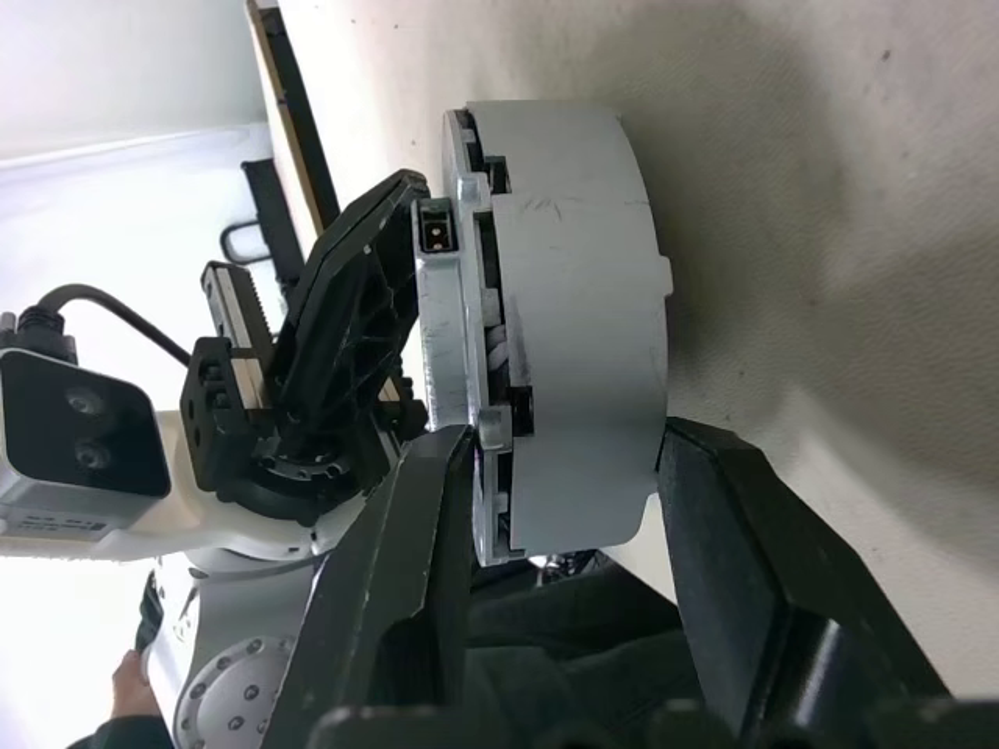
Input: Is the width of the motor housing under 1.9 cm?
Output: No
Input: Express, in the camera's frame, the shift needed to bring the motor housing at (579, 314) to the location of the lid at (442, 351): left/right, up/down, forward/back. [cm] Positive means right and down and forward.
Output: -2.1, +0.5, +1.3
